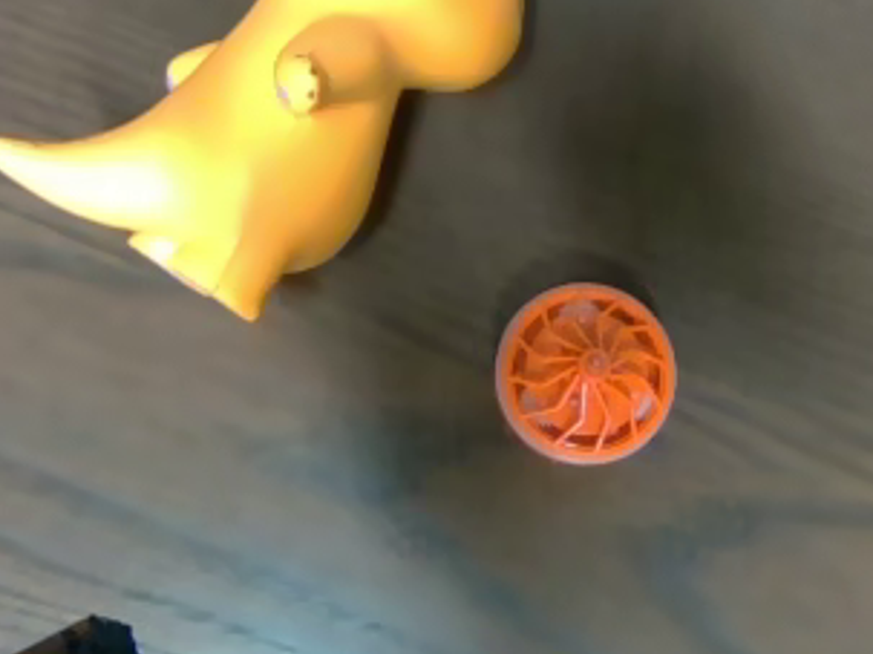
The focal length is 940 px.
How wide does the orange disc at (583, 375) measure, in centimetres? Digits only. 5.1
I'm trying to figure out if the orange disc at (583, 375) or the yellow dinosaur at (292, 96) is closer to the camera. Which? yellow dinosaur
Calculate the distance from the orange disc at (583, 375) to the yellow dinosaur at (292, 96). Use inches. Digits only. 4.1
